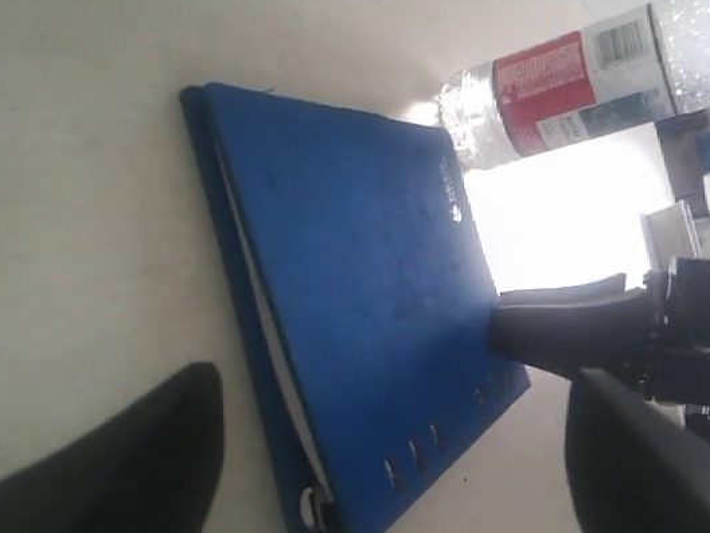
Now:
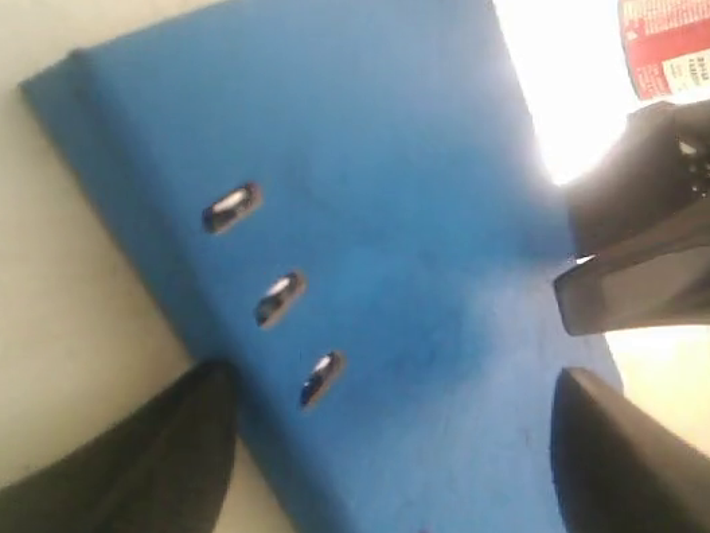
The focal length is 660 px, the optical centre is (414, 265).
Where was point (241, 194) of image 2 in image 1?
moved
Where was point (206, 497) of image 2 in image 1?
on the gripper
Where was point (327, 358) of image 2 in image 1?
moved
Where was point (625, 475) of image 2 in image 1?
on the gripper
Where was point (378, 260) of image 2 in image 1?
moved
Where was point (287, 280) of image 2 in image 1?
moved
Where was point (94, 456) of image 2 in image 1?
on the gripper
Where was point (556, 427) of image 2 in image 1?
on the gripper
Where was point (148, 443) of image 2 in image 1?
on the gripper
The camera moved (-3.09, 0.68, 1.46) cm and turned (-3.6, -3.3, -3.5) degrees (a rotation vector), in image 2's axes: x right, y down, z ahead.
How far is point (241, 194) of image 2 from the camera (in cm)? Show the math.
Same point in image 1: it moved, so can't triangulate
Depth ≈ 11.5 cm
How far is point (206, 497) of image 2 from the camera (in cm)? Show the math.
Same point in image 1: it moves with the camera, so can't triangulate
Depth ≈ 10.2 cm
